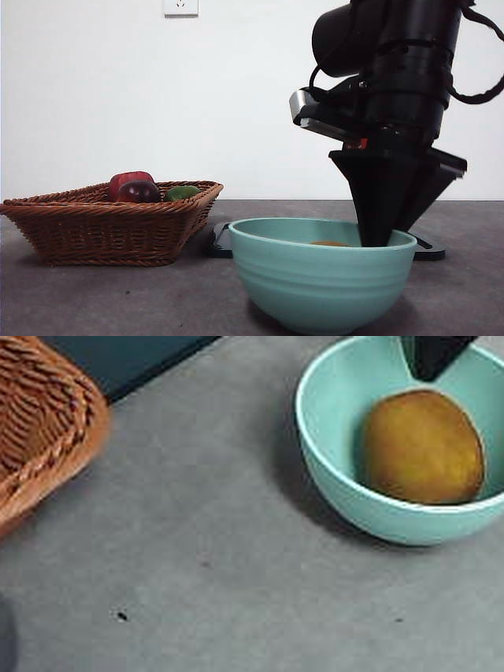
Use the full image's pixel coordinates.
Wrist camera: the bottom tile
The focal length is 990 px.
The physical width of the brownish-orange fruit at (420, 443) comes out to 0.058 metres.
